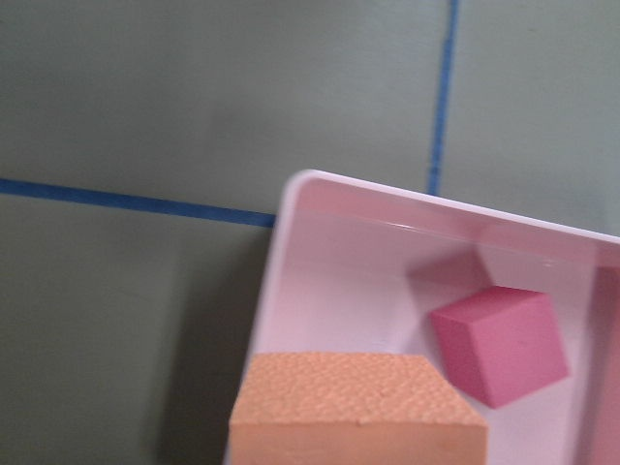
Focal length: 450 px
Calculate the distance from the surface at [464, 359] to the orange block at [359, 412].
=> Best guess: 23.9 cm.
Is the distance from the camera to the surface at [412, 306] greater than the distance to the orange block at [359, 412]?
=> Yes.
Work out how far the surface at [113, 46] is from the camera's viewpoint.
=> Around 31.4 cm.
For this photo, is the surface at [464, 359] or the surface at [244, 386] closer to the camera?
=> the surface at [244, 386]
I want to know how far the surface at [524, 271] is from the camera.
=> Around 37.2 cm.
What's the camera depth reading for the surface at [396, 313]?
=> It's about 34.9 cm away.
